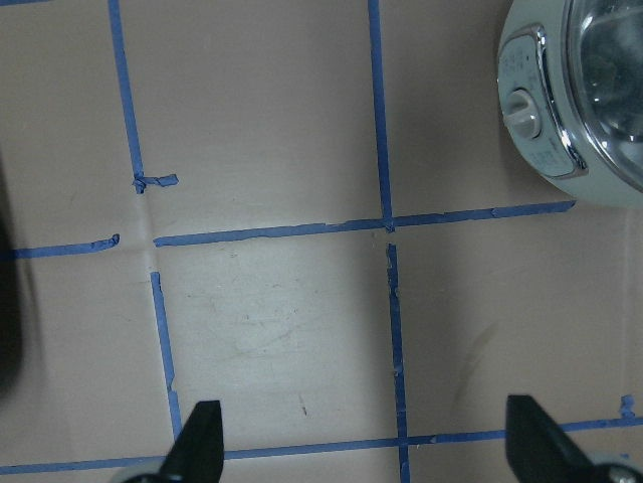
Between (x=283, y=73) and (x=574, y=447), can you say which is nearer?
(x=574, y=447)

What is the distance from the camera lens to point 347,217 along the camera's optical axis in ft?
1.508

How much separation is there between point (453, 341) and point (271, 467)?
239 mm

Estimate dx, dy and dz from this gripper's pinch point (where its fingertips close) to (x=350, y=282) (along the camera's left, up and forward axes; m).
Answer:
(-0.013, 0.016, 0.310)

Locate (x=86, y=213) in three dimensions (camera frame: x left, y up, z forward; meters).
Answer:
(0.237, 0.027, 0.460)

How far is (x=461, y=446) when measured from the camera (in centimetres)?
50.1

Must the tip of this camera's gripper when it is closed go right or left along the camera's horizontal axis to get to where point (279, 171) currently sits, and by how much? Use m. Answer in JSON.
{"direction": "left", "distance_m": 0.057}

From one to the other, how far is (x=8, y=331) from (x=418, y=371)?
0.428 metres

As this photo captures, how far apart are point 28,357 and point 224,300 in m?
0.217

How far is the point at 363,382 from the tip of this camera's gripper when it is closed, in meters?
0.341

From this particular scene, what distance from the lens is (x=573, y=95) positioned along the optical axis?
311 mm

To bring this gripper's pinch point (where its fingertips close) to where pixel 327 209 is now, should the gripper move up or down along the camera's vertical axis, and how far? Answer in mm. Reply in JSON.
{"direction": "up", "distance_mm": 89}

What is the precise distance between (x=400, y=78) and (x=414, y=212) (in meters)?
0.128

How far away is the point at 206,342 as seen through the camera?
18.96 inches

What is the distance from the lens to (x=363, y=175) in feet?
1.485

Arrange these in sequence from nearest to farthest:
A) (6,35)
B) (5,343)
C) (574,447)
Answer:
(574,447)
(6,35)
(5,343)

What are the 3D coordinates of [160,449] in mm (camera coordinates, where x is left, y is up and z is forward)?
(179, -226, 502)

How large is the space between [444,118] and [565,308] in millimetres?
230

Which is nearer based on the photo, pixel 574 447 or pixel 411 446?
pixel 574 447

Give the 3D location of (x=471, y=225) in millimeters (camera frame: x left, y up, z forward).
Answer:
(-144, 15, 461)

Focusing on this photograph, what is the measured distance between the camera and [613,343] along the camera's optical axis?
48.1 centimetres

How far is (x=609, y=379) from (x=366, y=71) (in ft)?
1.326

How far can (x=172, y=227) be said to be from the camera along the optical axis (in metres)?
0.462

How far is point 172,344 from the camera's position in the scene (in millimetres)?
482

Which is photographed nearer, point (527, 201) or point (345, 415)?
point (527, 201)

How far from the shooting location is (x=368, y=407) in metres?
0.493

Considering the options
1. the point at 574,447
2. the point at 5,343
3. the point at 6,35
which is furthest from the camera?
the point at 5,343
